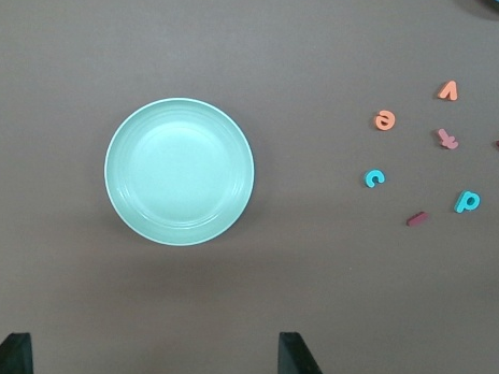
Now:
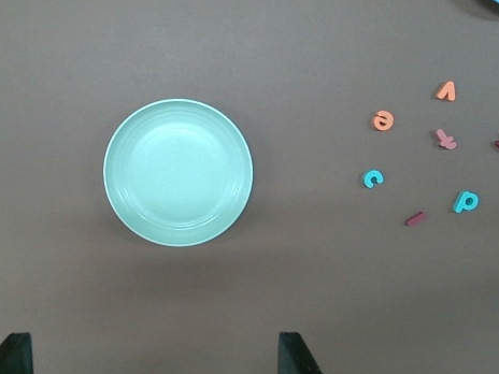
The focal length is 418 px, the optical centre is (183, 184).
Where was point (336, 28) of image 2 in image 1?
[337, 27]
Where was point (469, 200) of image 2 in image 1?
[470, 200]
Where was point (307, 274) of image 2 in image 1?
[307, 274]
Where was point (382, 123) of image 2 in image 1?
[383, 122]
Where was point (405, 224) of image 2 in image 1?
[407, 223]
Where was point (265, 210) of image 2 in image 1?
[266, 209]
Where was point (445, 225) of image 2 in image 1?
[447, 225]
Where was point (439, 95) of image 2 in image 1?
[441, 94]
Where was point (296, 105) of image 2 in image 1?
[297, 105]
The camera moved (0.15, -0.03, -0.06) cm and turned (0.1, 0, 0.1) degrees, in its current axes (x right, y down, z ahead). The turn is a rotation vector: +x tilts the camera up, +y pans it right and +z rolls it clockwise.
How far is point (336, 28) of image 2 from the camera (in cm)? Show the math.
In image 1: (337, 27)
Lens distortion: small
Corrected for the turn = (337, 27) rotated by (-0.1, 0, -0.1) degrees = (337, 28)
Parallax in x = 337 − 336 = 1 px, too small to triangulate
Depth by eye ≈ 54.1 cm
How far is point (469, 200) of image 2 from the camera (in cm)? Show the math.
In image 1: (470, 200)
Lens distortion: small
Corrected for the turn = (470, 200) rotated by (-0.1, 0, -0.1) degrees = (470, 200)
Parallax in x = 470 − 469 = 1 px, too small to triangulate
Depth by eye ≈ 56.9 cm
